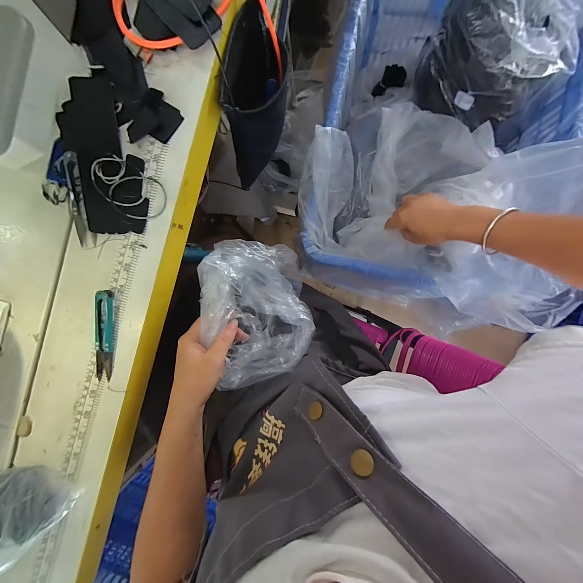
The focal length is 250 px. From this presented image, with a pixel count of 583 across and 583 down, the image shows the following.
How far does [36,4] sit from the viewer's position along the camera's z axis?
237mm

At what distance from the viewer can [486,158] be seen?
0.413 m

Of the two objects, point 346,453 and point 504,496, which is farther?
point 346,453

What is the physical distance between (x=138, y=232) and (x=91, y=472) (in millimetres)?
282

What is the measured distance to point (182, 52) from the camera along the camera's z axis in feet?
0.899

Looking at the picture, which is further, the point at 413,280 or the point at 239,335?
the point at 413,280

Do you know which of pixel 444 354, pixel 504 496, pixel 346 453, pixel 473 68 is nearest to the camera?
pixel 504 496

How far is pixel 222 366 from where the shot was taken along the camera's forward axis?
0.941 feet

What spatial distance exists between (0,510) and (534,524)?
1.508ft

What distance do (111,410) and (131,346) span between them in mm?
78

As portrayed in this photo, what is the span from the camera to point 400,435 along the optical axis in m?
0.180

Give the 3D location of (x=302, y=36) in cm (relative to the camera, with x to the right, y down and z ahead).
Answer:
(4.1, -96.6, 93.6)

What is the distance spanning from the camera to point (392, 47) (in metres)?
0.596

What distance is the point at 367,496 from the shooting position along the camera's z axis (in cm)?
15.5

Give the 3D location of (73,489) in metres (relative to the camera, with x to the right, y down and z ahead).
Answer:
(-0.254, 0.231, 0.288)

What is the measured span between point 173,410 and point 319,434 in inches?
6.46

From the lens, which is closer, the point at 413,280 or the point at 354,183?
the point at 413,280

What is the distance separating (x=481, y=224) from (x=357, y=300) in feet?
2.275

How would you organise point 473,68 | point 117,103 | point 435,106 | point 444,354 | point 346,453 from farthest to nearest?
point 435,106 → point 473,68 → point 444,354 → point 117,103 → point 346,453

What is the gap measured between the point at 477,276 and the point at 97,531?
1.997 ft

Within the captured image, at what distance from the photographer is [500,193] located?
357 mm

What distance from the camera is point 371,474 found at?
6.39 inches

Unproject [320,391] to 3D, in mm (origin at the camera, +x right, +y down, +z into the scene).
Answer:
(26, 92, 227)
